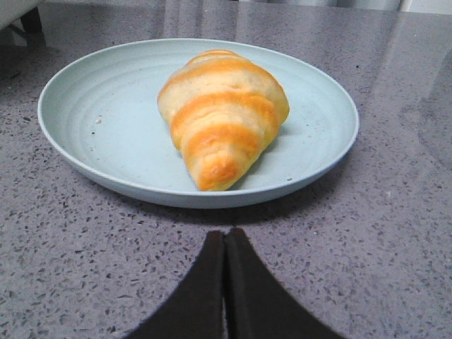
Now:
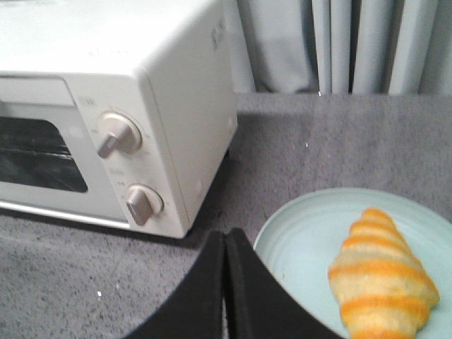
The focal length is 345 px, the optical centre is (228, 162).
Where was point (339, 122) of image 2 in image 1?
[186, 14]
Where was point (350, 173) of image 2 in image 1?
hidden
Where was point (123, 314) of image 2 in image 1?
out of view
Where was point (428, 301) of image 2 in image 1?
[276, 104]
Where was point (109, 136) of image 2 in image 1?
out of view
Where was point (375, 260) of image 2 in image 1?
[213, 61]
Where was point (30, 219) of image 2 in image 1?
out of view
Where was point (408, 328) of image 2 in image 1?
[255, 126]
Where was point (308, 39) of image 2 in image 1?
out of view
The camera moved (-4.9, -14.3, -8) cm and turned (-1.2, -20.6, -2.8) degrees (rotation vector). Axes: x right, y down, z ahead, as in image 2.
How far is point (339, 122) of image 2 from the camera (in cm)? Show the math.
Same point in image 1: (186, 14)
Lens distortion: small
Corrected for the turn = (186, 14) rotated by (1.2, 20.6, 2.8) degrees = (320, 3)
Parallax in y = 3 - 122 = -119 px
Pixels from centre = 3 - 162 = -159 px
Depth = (focal length × move down - pixels from centre × move ahead) / parallax = (345 × (-14.3) - (-159) × (-8)) / (-119) = (-4933.5 - 1272) / (-119) = -6205.5 / (-119) = 52.1 cm
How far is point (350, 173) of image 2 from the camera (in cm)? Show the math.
Same point in image 1: hidden, so can't triangulate
Depth by eye ≈ 43.4 cm
